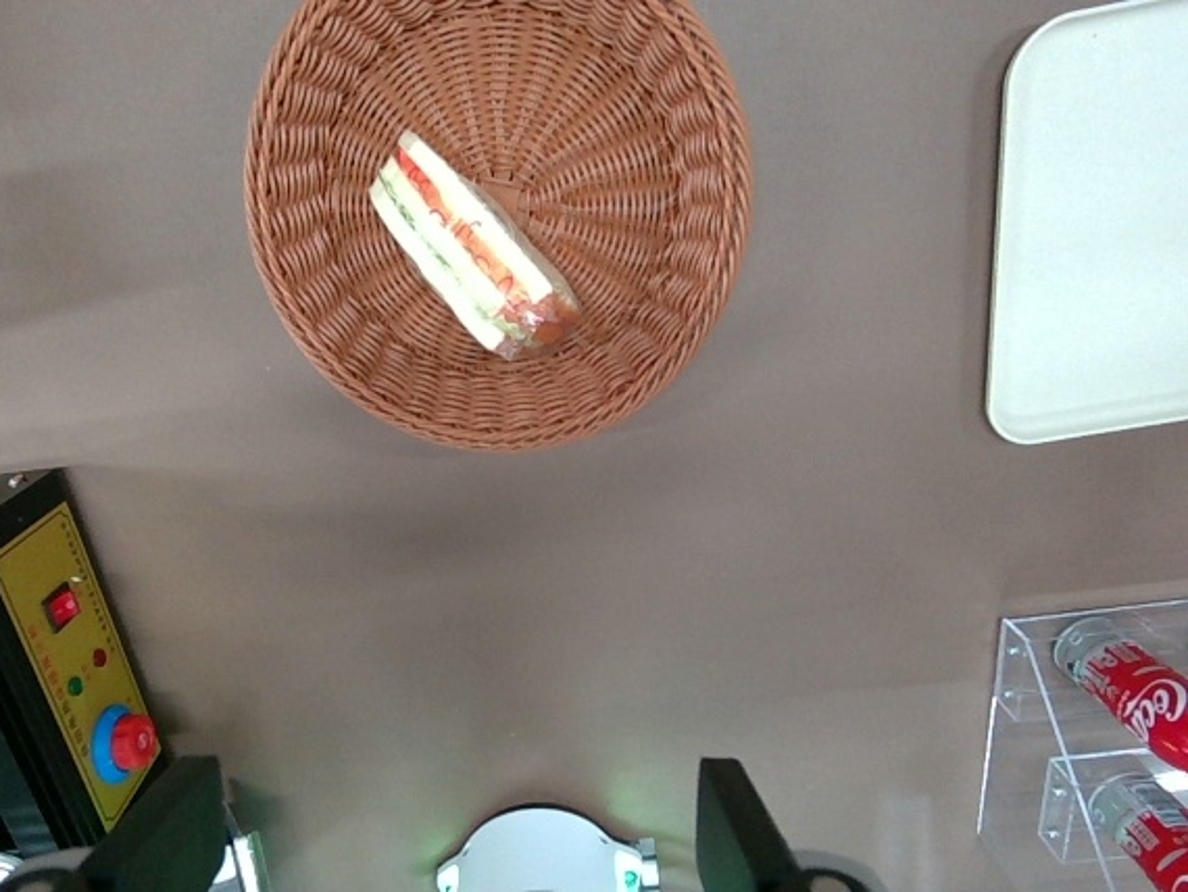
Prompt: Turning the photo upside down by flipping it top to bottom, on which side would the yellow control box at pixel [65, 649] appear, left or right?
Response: Left.

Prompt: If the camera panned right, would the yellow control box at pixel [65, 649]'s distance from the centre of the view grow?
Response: Yes.

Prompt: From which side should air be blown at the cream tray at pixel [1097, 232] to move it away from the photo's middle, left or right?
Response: Left.

